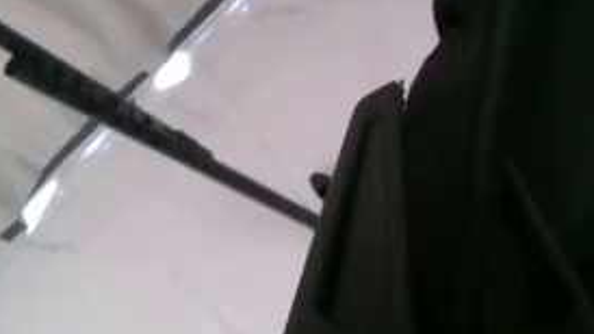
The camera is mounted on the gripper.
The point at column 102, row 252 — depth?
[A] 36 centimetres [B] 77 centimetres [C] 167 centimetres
C
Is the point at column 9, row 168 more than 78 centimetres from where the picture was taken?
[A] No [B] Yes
B
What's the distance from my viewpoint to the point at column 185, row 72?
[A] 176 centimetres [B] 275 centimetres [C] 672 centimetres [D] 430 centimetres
A
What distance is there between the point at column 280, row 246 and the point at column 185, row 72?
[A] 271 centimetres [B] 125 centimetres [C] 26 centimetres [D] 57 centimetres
D
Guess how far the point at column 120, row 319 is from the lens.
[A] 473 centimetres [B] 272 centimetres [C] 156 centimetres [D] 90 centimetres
C
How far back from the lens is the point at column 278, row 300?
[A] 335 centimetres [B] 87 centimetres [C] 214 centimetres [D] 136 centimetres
D
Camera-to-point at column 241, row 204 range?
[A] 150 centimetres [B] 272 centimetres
A
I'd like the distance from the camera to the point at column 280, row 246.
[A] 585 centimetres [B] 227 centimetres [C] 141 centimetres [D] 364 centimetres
C
